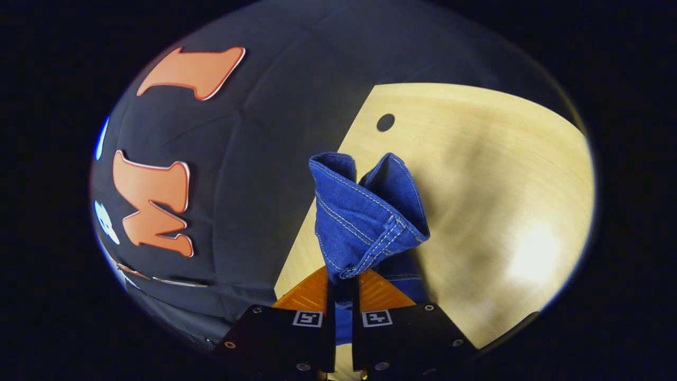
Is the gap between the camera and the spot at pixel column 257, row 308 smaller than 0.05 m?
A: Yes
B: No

B

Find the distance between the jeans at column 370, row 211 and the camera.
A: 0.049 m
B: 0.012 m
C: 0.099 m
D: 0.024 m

C

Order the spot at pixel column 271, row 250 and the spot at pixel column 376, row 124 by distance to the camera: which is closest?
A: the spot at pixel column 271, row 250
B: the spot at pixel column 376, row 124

B

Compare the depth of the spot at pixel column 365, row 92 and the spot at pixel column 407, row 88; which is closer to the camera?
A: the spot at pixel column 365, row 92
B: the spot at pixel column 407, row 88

B

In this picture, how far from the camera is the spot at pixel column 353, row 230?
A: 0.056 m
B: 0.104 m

B

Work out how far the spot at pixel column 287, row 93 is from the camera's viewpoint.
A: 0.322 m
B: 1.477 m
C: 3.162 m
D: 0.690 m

A

